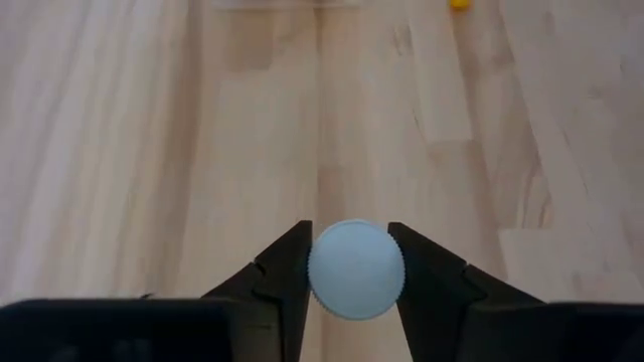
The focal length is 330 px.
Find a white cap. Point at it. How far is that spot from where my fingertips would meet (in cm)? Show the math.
Where the fingertips would meet: at (354, 242), depth ≈ 11.0 cm
White cap: at (356, 264), depth ≈ 8.4 cm
Forward = object depth − fingertip depth = 8.4 − 11.0 = -2.6 cm
Right of the fingertips ≈ -0.2 cm
Down from the fingertips ≈ 0.1 cm
Total distance = √(forward² + right² + down²) = √((-2.6)² + (-0.2)² + 0.1²) = 2.6 cm
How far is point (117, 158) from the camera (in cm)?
27.6
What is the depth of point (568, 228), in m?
0.245
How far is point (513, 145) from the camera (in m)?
0.270
